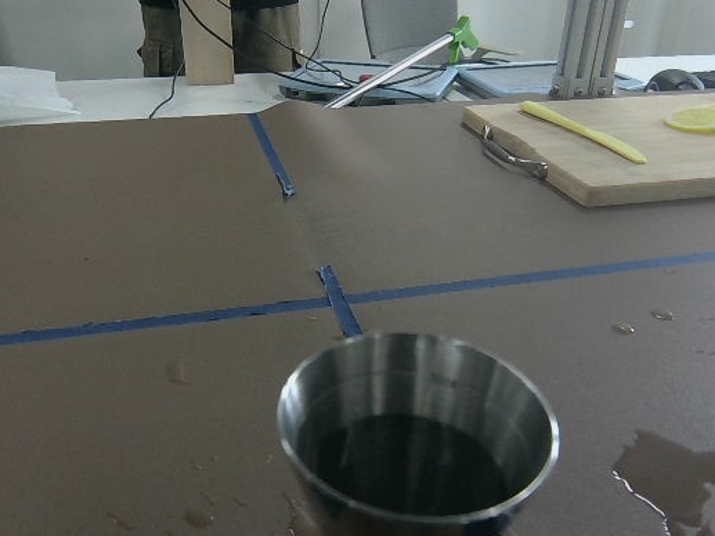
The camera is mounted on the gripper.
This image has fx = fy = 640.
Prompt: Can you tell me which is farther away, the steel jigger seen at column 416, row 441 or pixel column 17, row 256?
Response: pixel column 17, row 256

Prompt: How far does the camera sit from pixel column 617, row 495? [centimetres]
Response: 24.9 centimetres

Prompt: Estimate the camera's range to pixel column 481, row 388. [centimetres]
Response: 17.9 centimetres

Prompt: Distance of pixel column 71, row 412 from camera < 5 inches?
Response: no

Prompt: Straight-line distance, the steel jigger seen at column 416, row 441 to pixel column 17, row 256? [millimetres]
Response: 325 millimetres

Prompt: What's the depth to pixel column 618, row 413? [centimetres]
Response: 28.9 centimetres

